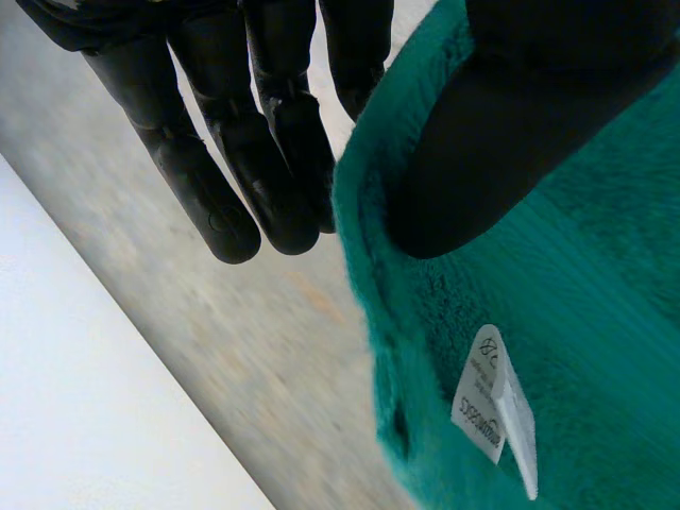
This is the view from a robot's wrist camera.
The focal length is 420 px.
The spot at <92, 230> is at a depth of 69.4 cm.
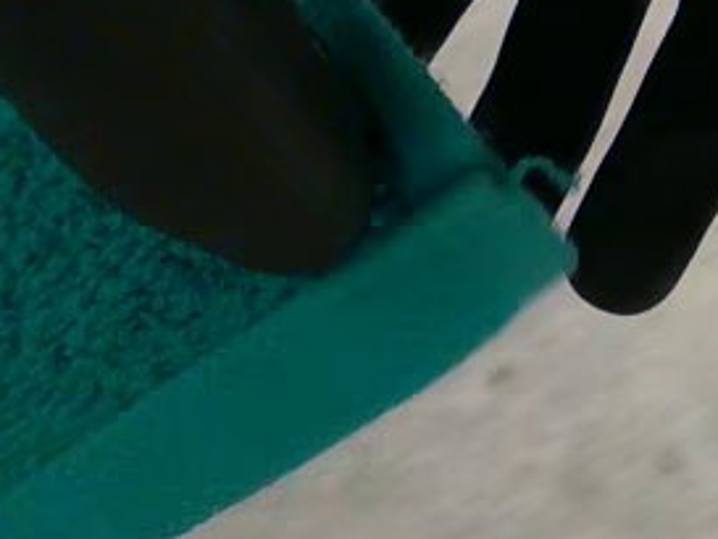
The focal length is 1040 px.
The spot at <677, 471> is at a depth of 59.1 cm.
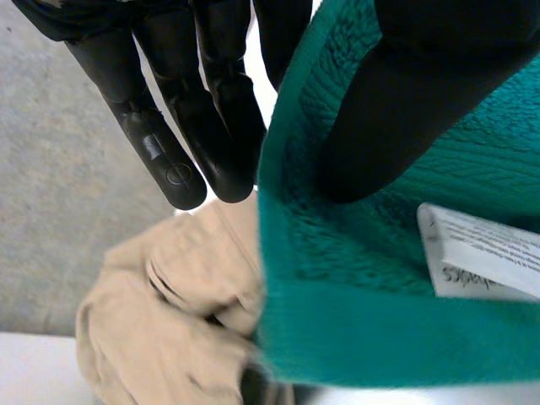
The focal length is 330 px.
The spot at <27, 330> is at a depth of 53.9 cm.
